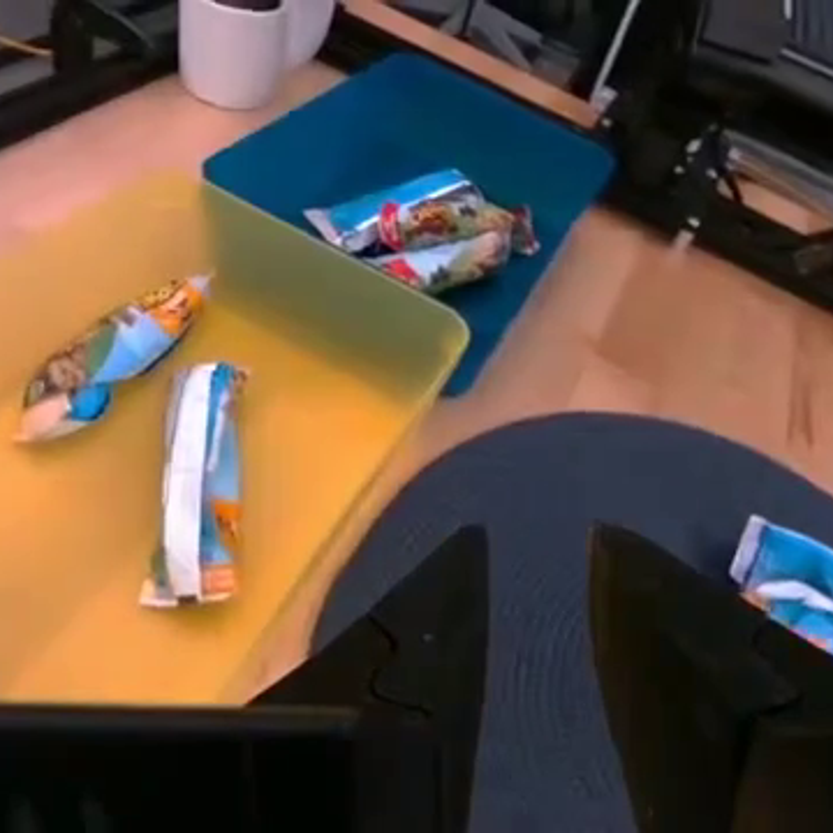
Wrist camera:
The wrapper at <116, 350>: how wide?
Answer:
Around 29 mm.
